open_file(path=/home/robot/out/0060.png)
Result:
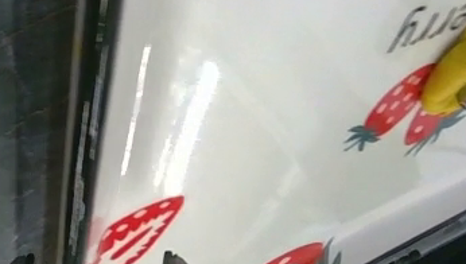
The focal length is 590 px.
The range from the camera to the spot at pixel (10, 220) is 14.5cm.
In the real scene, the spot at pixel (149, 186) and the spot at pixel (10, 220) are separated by 4.3cm, point to point.
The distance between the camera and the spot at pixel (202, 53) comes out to 14.7cm.
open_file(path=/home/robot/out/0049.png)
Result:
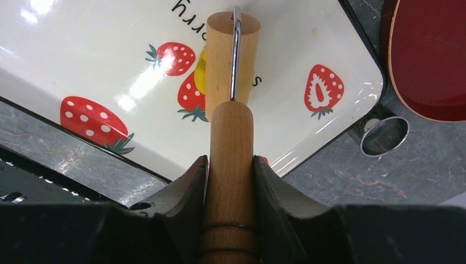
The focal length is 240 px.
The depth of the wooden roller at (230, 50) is 17.1cm.
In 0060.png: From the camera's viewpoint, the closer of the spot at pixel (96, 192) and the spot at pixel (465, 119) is the spot at pixel (96, 192).
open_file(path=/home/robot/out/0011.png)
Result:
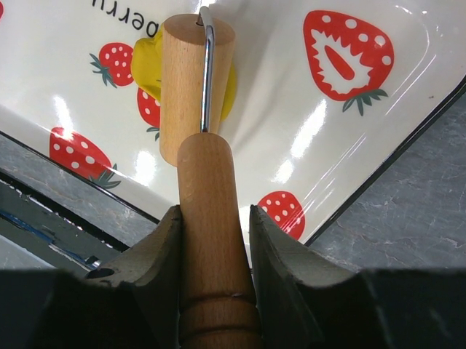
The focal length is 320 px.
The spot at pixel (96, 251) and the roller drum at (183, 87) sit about 29.2cm from each other.
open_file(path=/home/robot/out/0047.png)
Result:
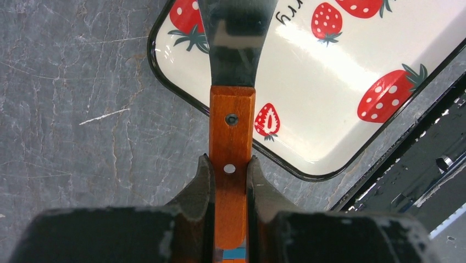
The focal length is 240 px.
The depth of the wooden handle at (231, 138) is 12.4cm.
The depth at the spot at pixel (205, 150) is 29.9cm.
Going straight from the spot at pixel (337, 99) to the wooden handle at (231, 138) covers 19.2cm.
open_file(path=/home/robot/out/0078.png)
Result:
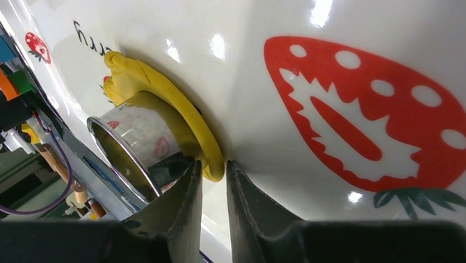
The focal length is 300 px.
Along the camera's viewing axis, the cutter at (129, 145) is 12.8cm out.
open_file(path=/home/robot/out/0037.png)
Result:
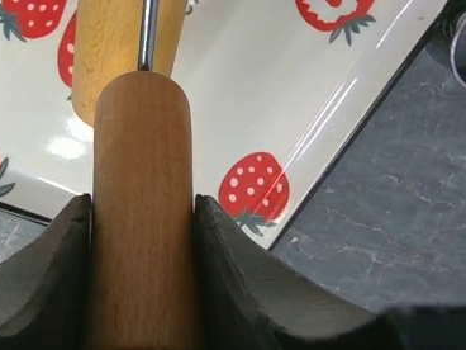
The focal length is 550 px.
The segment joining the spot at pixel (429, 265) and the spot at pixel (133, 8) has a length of 34.3cm.
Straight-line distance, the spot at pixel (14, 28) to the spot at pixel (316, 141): 19.6cm.
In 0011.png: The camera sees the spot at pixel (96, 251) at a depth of 38.8cm.
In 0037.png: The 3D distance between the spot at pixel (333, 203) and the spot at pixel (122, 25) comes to 24.8cm.
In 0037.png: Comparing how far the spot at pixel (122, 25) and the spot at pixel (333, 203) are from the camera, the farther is the spot at pixel (333, 203).
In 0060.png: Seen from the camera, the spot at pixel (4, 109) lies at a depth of 12.0cm.
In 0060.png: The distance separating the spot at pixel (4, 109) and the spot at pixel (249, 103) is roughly 7.7cm.
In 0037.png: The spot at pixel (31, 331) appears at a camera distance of 5.9cm.
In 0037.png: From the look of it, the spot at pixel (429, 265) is 44.2cm from the camera.
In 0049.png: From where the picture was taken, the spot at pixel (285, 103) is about 26.8cm away.
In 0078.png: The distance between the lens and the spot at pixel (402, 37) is 6.5cm.
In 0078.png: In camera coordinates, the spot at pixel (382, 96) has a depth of 7.6cm.
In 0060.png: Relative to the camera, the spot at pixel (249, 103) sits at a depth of 17.6cm.
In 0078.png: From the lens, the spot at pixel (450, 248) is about 3.4cm away.
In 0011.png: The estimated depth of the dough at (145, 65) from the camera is 22.1cm.
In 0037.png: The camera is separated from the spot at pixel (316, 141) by 36.0cm.
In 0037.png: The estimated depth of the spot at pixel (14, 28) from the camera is 28.3cm.
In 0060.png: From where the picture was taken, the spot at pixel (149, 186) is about 17.1cm away.
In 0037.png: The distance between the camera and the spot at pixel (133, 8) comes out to 17.6cm.
